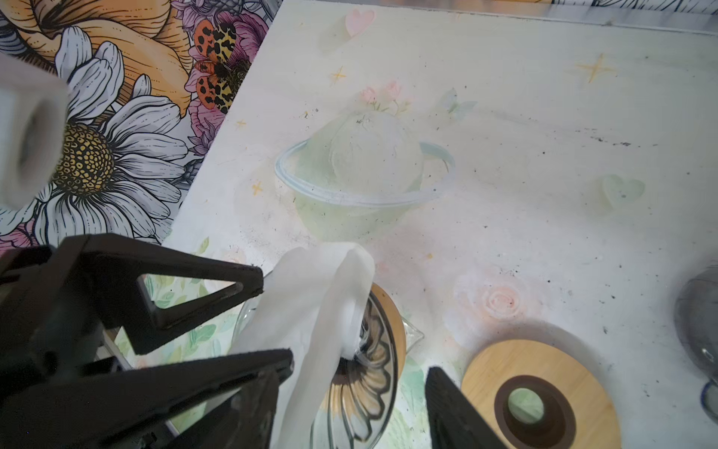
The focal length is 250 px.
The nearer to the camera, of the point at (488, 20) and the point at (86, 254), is the point at (86, 254).
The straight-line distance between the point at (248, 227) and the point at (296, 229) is 9.2 centimetres.
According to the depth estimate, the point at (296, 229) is 38.1 centimetres from the camera.
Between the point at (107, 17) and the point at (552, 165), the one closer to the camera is the point at (552, 165).
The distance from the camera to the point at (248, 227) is 41.3 centimetres.
